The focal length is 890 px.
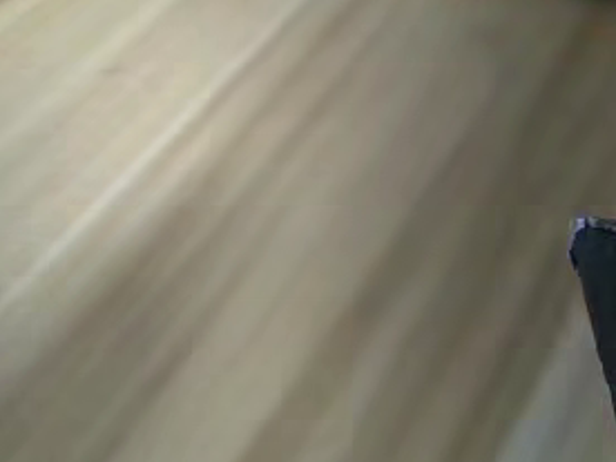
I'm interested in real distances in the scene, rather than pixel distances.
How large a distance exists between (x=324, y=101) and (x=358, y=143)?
0.070 feet

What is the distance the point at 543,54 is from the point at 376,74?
71 millimetres

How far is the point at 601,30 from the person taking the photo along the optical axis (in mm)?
366

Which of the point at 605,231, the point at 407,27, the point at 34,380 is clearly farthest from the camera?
the point at 407,27

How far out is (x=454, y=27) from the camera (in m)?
0.35

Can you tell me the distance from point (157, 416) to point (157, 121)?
0.349 feet

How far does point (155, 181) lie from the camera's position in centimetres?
28.6

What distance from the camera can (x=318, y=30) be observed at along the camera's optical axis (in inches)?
13.33

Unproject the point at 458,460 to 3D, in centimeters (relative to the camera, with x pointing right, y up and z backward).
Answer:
(4.0, -6.3, -25.0)

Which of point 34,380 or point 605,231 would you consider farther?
point 34,380

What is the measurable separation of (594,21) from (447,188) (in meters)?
0.12

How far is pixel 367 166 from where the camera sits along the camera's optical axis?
305 millimetres

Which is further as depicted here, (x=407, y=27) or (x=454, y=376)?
(x=407, y=27)

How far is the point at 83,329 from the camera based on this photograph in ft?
0.83

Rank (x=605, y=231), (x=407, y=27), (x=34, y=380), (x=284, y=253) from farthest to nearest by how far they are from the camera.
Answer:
(x=407, y=27) > (x=284, y=253) > (x=34, y=380) > (x=605, y=231)

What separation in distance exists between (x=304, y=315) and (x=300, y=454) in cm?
4.3

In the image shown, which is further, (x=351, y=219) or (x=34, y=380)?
(x=351, y=219)

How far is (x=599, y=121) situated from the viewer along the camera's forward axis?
0.34 m

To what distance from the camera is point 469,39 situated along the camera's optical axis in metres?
0.35

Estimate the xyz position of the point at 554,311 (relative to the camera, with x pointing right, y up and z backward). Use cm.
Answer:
(7.5, -2.5, -28.4)

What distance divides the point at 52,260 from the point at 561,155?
181mm

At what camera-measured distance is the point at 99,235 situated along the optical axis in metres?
0.27

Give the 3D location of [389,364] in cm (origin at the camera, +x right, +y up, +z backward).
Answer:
(2.3, -3.9, -26.3)
